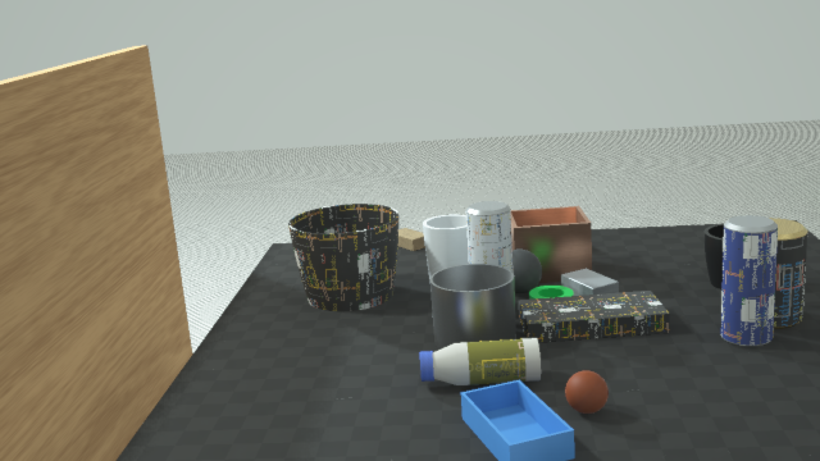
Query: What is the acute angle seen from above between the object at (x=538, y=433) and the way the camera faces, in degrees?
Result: 18 deg
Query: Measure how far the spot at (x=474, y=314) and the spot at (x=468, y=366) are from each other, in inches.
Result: 4 in
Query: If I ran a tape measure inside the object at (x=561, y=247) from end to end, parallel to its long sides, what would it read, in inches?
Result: 4 in
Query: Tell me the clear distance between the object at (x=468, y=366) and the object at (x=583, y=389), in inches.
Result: 2 in
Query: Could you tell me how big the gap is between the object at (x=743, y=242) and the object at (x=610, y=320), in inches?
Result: 2 in
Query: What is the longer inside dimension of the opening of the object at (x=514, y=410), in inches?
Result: 4 in
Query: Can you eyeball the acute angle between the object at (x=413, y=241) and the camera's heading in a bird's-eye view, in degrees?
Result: 37 deg
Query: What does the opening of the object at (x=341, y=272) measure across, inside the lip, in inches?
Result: 5 in
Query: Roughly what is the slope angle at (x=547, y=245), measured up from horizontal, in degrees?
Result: 90 deg
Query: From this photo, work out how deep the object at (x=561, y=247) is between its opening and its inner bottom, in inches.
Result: 3 in
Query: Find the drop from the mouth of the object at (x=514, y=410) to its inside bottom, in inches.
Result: 1 in
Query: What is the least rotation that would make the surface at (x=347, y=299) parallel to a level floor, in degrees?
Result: 80 deg
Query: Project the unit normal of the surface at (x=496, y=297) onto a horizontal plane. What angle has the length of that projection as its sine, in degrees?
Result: 90 deg
